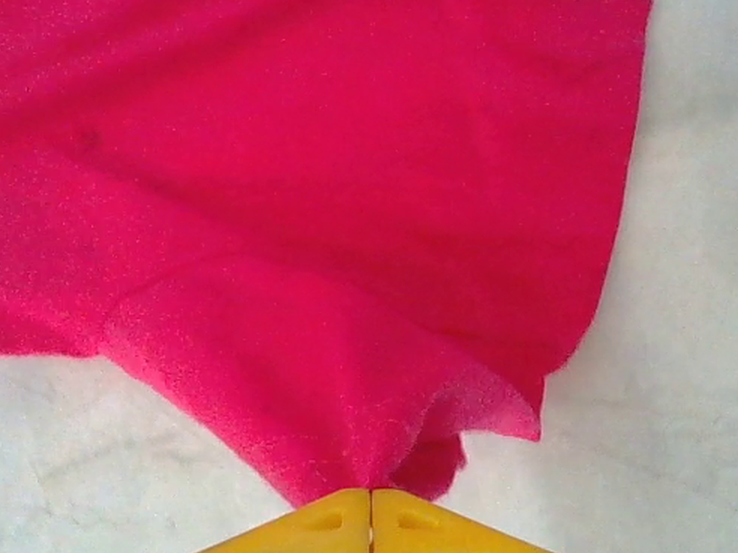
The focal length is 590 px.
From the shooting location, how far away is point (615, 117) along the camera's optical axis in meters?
0.233

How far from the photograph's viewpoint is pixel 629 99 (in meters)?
0.232

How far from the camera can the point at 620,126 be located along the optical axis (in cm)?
23.2

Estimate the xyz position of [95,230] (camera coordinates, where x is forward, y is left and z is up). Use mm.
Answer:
(304, 142, 24)

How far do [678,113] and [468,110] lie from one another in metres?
0.080

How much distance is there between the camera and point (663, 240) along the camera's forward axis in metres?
0.228

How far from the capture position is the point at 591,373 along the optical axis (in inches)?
9.31

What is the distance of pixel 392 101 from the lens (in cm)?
26.2

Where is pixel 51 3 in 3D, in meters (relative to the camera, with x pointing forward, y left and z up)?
(0.315, 0.169, 0.146)

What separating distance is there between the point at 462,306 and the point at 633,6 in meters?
0.135

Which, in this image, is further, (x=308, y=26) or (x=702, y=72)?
(x=308, y=26)

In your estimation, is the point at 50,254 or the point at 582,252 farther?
the point at 50,254

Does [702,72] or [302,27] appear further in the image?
[302,27]

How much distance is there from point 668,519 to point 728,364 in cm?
6.5

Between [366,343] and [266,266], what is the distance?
0.064 metres

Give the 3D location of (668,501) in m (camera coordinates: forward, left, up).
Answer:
(0.227, -0.117, -0.088)

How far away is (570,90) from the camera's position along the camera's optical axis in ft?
0.775

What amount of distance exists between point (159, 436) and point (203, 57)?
7.67 inches

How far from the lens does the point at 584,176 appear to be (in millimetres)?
236

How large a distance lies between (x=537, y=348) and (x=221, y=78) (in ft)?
0.636

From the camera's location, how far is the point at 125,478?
0.315m
